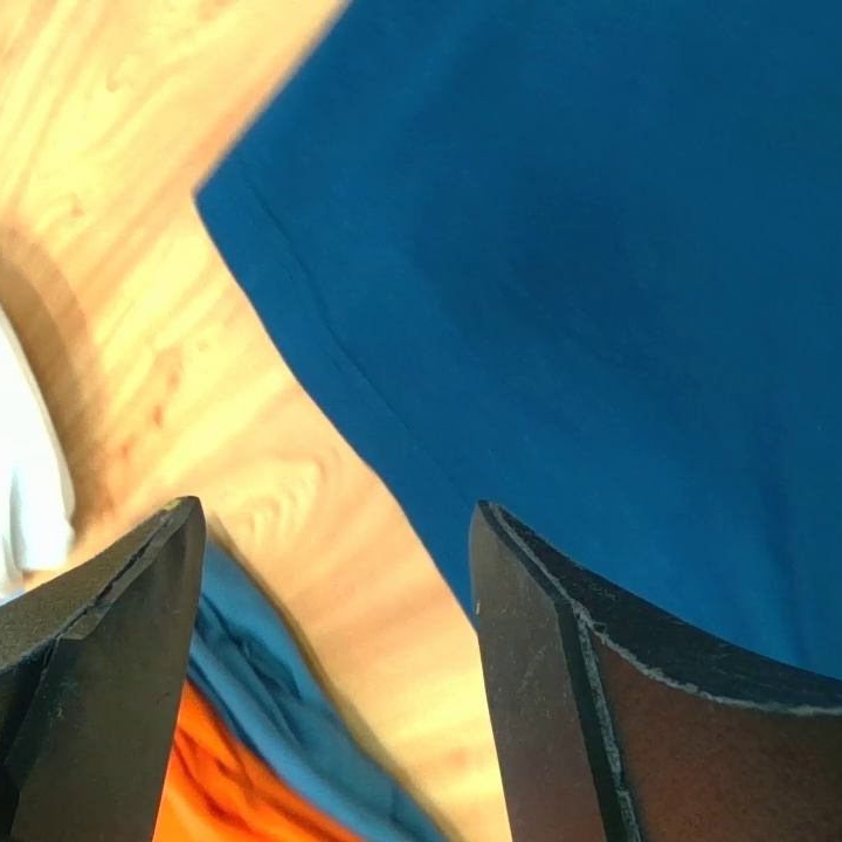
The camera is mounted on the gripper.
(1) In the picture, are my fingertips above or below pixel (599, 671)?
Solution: In the picture, the fingertips are above pixel (599, 671).
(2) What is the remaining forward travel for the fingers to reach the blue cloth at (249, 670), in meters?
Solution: About 0.045 meters along the axis.
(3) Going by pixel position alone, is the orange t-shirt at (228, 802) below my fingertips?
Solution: Yes.
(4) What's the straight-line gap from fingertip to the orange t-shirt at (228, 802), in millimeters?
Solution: The gap is 204 millimeters.
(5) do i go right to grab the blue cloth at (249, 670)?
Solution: no
